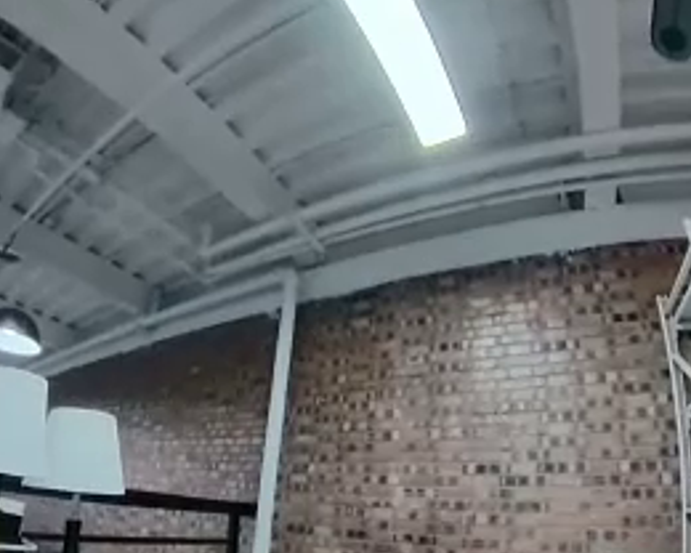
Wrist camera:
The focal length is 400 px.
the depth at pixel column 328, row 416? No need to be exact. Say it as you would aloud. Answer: Two hundred forty-one centimetres
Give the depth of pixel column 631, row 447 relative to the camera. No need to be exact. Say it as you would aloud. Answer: One hundred fifty-nine centimetres
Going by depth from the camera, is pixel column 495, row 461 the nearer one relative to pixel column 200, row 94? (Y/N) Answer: Y
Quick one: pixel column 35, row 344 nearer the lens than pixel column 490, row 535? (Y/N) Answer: N
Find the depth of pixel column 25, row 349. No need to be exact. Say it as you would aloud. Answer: Two hundred seventy-two centimetres
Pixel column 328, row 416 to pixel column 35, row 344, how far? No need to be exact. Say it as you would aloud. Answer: Two hundred thirty-seven centimetres
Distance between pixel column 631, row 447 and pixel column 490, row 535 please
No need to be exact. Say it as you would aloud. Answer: Eighty-two centimetres
